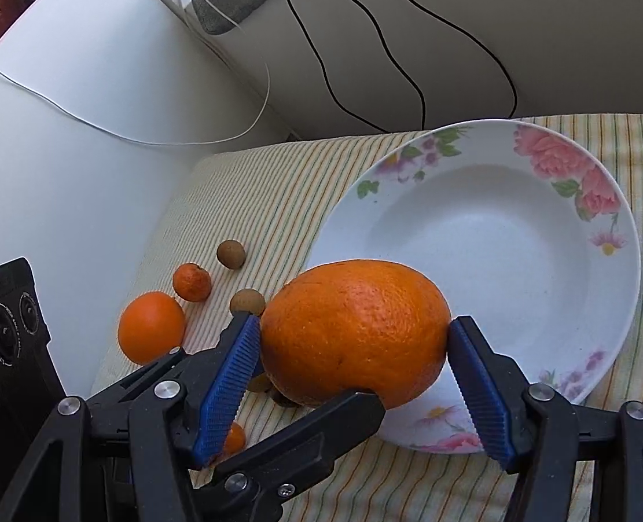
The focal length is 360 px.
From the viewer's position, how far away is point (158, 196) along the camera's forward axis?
502 millimetres

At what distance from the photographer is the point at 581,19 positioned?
0.21m

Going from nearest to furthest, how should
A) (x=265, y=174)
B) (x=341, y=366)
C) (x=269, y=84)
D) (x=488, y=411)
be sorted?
(x=488, y=411) < (x=341, y=366) < (x=265, y=174) < (x=269, y=84)

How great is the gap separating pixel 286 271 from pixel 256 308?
0.125ft

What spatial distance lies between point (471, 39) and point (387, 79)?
123 mm

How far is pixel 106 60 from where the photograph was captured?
39.3 centimetres

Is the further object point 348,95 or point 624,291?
point 348,95

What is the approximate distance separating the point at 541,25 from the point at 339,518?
0.43m

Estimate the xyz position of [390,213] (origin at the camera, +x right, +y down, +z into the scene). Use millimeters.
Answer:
(43, -29, 216)

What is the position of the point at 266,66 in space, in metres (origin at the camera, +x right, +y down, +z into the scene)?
(-0.088, -0.290, 0.478)

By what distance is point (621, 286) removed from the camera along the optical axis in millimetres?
105

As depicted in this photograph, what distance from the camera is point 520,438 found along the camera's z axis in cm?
6.2

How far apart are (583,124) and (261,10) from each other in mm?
400

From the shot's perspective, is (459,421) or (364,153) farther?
(364,153)

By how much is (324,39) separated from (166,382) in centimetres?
42.3

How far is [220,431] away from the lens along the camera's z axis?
0.259 ft

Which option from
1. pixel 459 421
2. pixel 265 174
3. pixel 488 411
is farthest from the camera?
pixel 265 174

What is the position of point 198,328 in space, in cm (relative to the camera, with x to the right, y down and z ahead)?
(-11.7, 6.6, 32.2)

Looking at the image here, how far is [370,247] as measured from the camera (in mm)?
216

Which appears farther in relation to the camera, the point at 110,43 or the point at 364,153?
the point at 110,43

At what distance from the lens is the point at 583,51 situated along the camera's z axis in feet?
0.79

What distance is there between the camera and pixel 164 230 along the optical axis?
1.569 feet

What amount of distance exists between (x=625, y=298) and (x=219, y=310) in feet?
0.98
